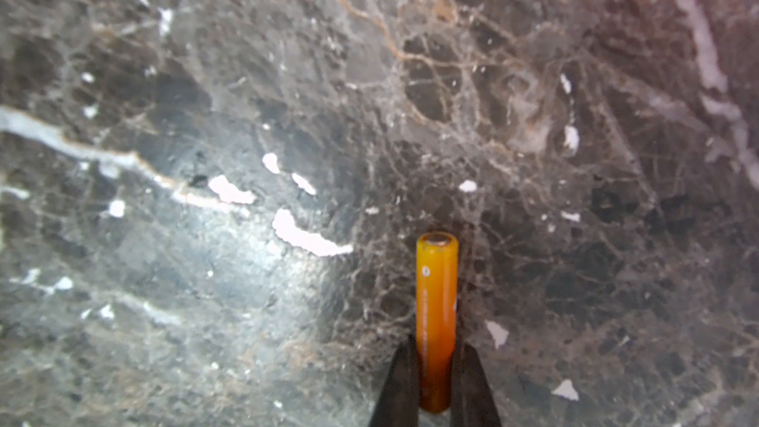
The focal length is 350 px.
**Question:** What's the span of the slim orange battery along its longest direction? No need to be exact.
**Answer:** roughly 4 cm

